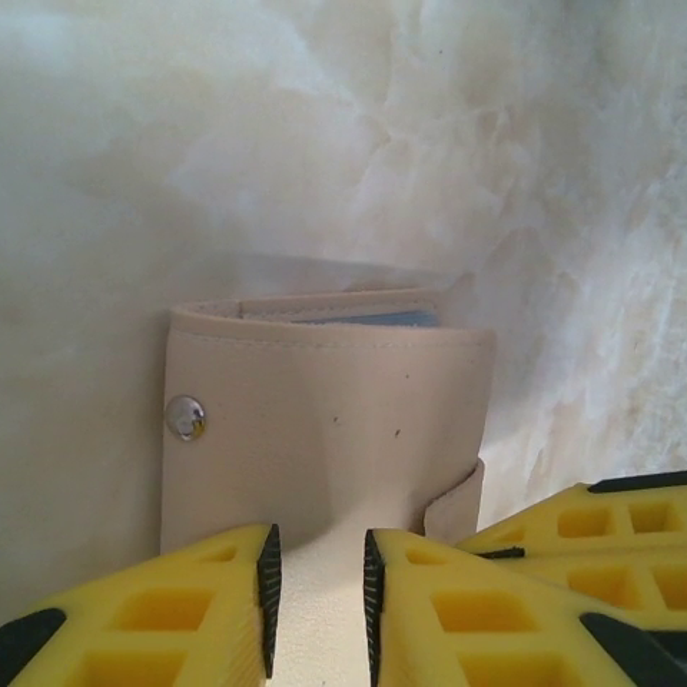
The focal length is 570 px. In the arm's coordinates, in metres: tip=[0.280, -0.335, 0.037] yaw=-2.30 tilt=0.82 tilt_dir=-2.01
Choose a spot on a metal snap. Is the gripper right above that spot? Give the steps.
Metal snap: pixel (186, 418)
Where the gripper would land: (305, 543)
Error right in the image ≈ -0.017 m
Error up in the image ≈ 0.025 m
Image right, in the arm's axes = (cos(yaw), sin(yaw)) = (cos(-2.30), sin(-2.30)) = (-0.666, -0.746)
Image up, in the arm's axes = (-sin(yaw), cos(yaw)) = (0.746, -0.666)
Move = error right × image right + error up × image up = -0.017 × (-0.666, -0.746) + 0.025 × (0.746, -0.666) = (0.030, -0.004) m
New position = tip + move = (0.280, -0.335) + (0.030, -0.004) = (0.310, -0.339) m
Distance to move = √(0.030² + (-0.004)²) = 0.030 m
Lined up (within 0.02 m)? 0.030 ≥ 0.02, so no
